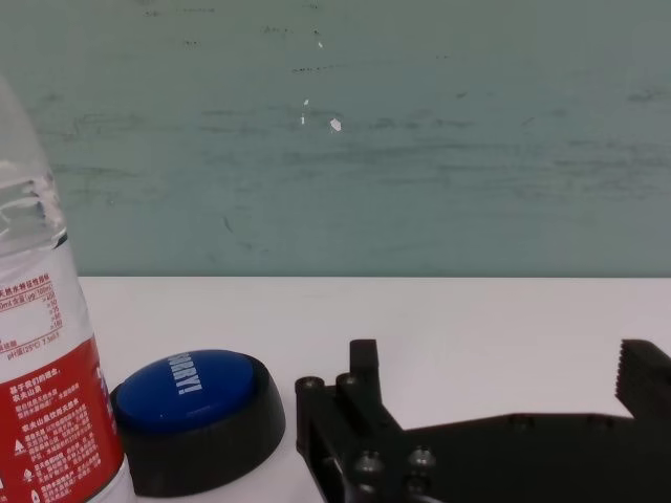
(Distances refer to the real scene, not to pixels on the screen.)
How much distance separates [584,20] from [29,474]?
1.298ft

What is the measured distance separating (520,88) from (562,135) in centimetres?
4.3

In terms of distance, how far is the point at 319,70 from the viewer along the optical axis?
46.9cm

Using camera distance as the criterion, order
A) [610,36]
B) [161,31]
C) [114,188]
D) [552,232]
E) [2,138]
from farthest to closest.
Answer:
1. [114,188]
2. [161,31]
3. [552,232]
4. [610,36]
5. [2,138]

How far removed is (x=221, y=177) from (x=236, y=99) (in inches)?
2.59

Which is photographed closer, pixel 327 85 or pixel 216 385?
pixel 216 385

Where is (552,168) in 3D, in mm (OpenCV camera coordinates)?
(145, -65, 448)

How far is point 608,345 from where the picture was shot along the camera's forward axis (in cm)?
36.9

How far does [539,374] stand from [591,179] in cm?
16.7

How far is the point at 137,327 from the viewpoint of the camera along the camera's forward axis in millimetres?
468

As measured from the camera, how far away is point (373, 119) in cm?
47.1

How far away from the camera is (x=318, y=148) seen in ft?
1.607

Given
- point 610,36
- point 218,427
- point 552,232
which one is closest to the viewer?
point 218,427

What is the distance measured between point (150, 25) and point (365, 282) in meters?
0.259

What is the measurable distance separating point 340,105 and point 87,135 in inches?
8.91

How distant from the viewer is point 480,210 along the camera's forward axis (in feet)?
1.548

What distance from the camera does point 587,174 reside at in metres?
0.443

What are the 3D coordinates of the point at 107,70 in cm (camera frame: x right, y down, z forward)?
(-19.2, -15.3, 51.7)

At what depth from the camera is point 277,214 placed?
520 millimetres

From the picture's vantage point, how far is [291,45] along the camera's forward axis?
469 mm

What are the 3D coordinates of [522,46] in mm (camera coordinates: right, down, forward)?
(118, -143, 426)

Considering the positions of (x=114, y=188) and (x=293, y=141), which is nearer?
(x=293, y=141)

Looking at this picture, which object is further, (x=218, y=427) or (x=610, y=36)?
(x=610, y=36)
